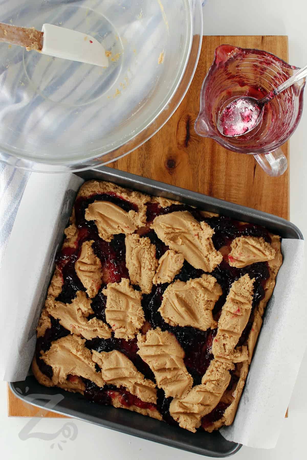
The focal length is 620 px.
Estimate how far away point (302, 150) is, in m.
0.68
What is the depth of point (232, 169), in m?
0.64
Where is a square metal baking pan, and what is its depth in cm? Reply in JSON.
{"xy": [129, 417], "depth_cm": 62.4}
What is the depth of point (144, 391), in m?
0.62
